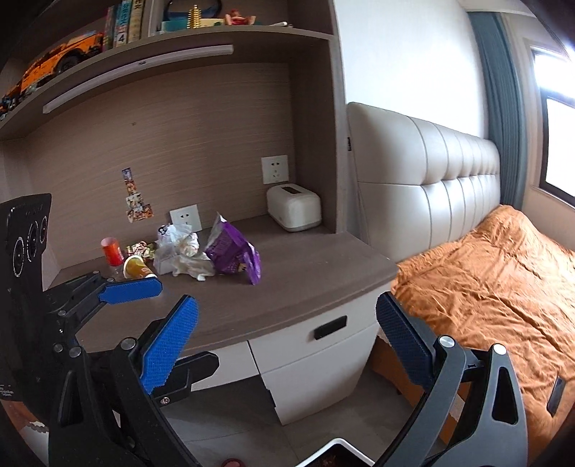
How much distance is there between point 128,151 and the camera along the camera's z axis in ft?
1.531

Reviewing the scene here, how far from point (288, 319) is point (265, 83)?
62.9 centimetres

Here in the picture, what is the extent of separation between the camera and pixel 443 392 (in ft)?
0.135

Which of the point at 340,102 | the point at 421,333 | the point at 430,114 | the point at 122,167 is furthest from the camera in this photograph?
the point at 430,114

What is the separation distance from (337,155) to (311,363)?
492 millimetres

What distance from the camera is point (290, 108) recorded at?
1.983 ft

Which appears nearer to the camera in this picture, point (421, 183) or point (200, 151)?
point (200, 151)

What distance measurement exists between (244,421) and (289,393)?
1.596 feet

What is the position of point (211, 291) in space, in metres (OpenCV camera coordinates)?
(-0.143, 0.107, 0.395)

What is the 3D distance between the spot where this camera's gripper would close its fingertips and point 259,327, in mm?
218

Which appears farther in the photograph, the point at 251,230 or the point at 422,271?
the point at 422,271

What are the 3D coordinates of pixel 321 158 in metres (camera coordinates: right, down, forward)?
(0.089, -0.199, 0.538)

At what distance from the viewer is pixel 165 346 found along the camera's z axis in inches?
2.90

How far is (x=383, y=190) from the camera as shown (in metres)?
0.670

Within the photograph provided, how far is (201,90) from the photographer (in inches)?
19.02

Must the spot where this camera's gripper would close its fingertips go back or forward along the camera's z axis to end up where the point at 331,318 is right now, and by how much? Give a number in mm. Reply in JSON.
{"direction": "forward", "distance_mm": 272}

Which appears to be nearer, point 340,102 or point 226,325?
point 226,325

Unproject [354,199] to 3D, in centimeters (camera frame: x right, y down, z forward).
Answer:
(23.6, -12.7, 73.5)

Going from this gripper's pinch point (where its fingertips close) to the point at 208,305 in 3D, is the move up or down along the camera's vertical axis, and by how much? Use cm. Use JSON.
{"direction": "down", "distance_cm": 8.8}

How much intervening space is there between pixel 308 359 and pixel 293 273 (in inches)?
8.04

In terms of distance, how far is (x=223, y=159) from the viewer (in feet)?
1.957

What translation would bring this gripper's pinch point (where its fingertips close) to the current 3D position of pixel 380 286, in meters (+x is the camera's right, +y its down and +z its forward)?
(0.182, 0.063, 0.268)

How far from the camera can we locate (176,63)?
359mm

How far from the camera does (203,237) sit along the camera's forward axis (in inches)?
23.70

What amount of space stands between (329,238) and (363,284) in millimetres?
189

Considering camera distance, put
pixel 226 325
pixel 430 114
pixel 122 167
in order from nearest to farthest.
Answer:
pixel 226 325, pixel 122 167, pixel 430 114

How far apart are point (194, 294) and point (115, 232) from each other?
0.404 metres
